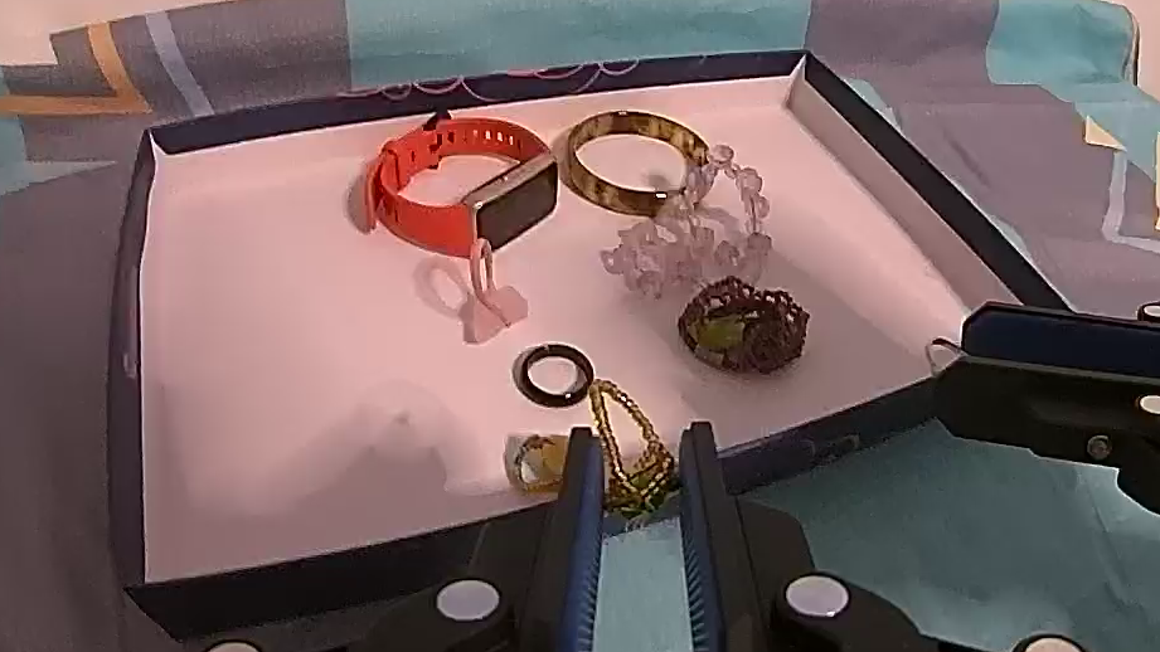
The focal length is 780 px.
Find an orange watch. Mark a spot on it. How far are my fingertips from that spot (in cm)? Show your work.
Where the fingertips would meet: pixel (633, 454), depth ≈ 13.1 cm
Orange watch: pixel (491, 215), depth ≈ 25.8 cm
Ahead = object depth - fingertip depth = 25.8 - 13.1 = 12.7 cm
Right of the fingertips ≈ -4.8 cm
Down from the fingertips ≈ -4.7 cm
Total distance = √(ahead² + right² + down²) = √(12.7² + (-4.8)² + (-4.7)²) = 14.4 cm
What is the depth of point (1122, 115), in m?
0.462
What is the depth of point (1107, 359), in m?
0.153
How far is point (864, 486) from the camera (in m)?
0.219
